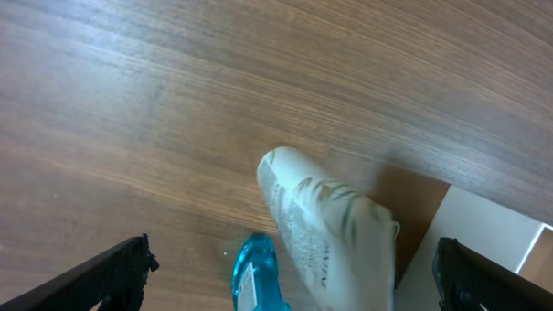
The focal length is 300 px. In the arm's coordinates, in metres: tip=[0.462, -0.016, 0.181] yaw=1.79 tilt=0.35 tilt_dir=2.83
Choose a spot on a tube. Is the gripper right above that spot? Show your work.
Tube: at (319, 229)
Where the gripper would land: (254, 150)
Offset right in the picture ≈ 0.016 m
Offset up in the picture ≈ -0.003 m
Picture right, in the arm's axes = (cos(yaw), sin(yaw)) = (cos(1.79), sin(1.79)) = (-0.217, 0.976)
Picture up, in the arm's axes = (-sin(yaw), cos(yaw)) = (-0.976, -0.217)
Move = offset right * picture right + offset up * picture up = 0.016 * (-0.217, 0.976) + (-0.003) * (-0.976, -0.217) = (-0.001, 0.016) m
Target = tip + move = (0.462, -0.016) + (-0.001, 0.016) = (0.461, 0.000) m
Distance to move = sqrt((-0.001)^2 + 0.016^2) = 0.016 m
Lined up (within 0.02 m)? 0.016 < 0.02, so yes
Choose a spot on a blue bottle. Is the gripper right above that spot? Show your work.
Blue bottle: at (256, 274)
Where the gripper would land: (254, 150)
Offset right in the picture ≈ -0.002 m
Offset up in the picture ≈ -0.094 m
Picture right, in the arm's axes = (cos(yaw), sin(yaw)) = (cos(1.79), sin(1.79)) = (-0.217, 0.976)
Picture up, in the arm's axes = (-sin(yaw), cos(yaw)) = (-0.976, -0.217)
Move = offset right * picture right + offset up * picture up = -0.002 * (-0.217, 0.976) + (-0.094) * (-0.976, -0.217) = (0.092, 0.018) m
Target = tip + move = (0.462, -0.016) + (0.092, 0.018) = (0.554, 0.002) m
Distance to move = sqrt(0.092^2 + 0.018^2) = 0.094 m
Lined up (within 0.02 m)? 0.094 >= 0.02, so no
